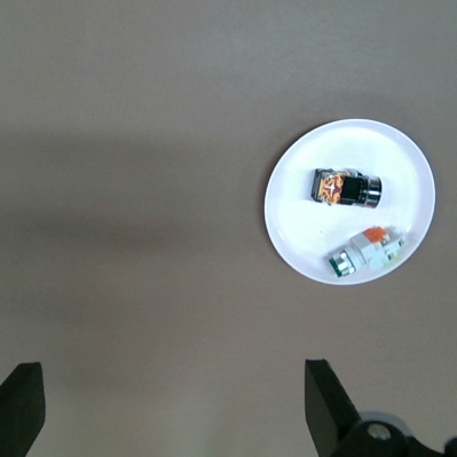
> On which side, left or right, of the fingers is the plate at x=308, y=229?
Right!
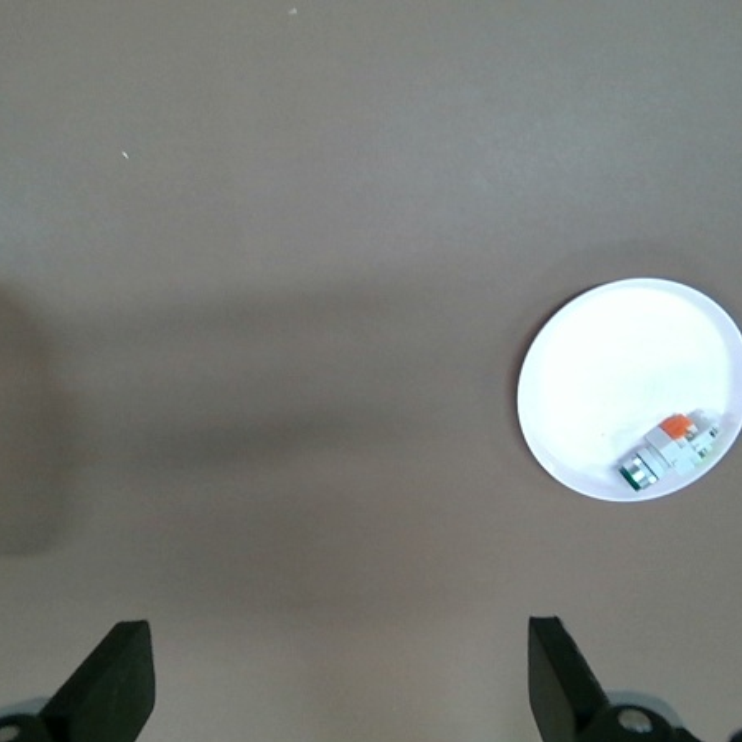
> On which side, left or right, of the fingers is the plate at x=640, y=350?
Right!
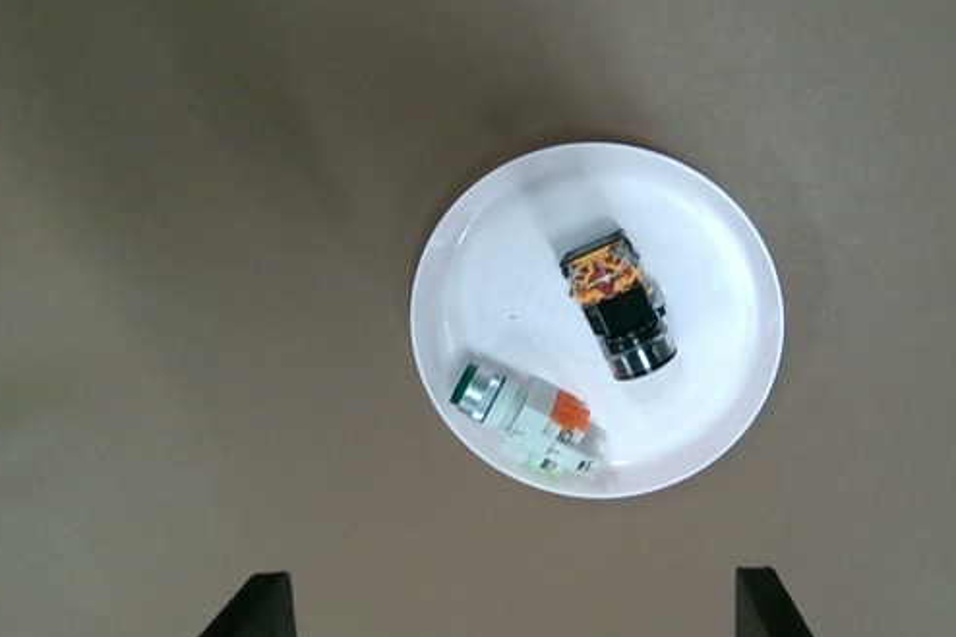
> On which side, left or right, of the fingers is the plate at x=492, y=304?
Left!
